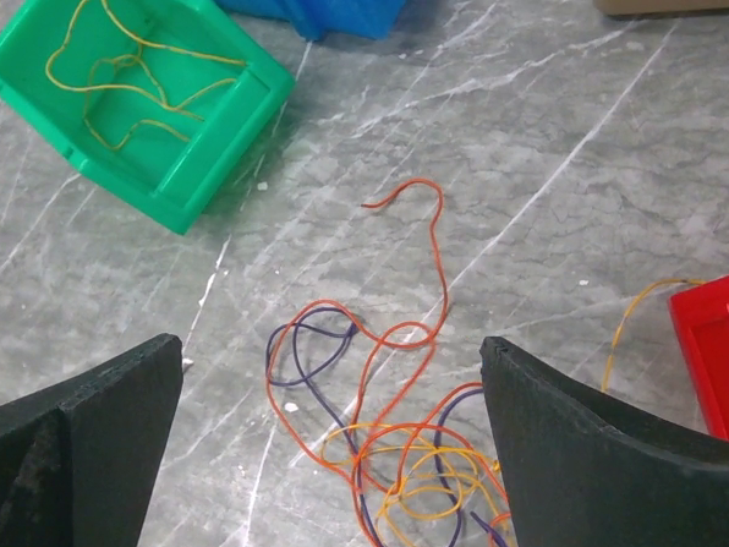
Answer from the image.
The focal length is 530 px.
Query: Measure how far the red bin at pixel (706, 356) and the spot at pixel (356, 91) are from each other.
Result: 0.243 metres
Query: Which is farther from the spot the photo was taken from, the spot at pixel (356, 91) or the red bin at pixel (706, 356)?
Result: The spot at pixel (356, 91)
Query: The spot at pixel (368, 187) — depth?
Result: 0.323 metres
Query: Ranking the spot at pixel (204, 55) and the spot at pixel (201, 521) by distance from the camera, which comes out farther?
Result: The spot at pixel (204, 55)
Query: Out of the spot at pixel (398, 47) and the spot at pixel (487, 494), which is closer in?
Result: The spot at pixel (487, 494)
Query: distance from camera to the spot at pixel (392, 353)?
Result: 0.293 metres
